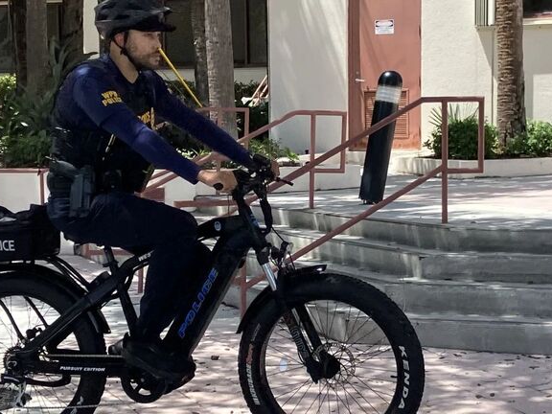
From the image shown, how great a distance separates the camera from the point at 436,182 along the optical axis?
12309mm

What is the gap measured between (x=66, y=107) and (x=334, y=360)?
1.58 metres

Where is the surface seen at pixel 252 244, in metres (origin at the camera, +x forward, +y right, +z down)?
(4.93, -0.10, 0.16)

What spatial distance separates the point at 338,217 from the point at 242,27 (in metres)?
11.6

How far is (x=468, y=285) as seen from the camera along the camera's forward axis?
7.11 meters

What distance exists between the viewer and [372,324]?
4787 millimetres

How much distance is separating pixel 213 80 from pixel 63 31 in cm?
402

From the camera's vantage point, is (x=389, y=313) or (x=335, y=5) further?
(x=335, y=5)

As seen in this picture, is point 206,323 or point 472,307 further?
point 472,307

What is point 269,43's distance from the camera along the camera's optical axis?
1657 cm

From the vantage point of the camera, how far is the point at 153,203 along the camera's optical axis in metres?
5.03

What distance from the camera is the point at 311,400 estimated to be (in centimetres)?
518

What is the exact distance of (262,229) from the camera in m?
4.96

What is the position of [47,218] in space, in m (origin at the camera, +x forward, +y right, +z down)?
(5.26, -1.04, 0.05)

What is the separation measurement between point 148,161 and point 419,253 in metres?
2.98

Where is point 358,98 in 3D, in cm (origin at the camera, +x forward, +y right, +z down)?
(1566, 113, -148)

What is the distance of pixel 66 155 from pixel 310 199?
4.52 metres

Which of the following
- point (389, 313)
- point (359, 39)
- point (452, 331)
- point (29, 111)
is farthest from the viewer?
point (359, 39)

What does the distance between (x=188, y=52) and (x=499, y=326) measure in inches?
565

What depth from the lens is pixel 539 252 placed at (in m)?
7.33

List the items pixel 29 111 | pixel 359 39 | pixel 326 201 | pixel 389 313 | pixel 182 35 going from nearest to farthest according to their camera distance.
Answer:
1. pixel 389 313
2. pixel 326 201
3. pixel 29 111
4. pixel 359 39
5. pixel 182 35

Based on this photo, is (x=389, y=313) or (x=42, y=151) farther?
(x=42, y=151)

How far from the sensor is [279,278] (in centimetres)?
487
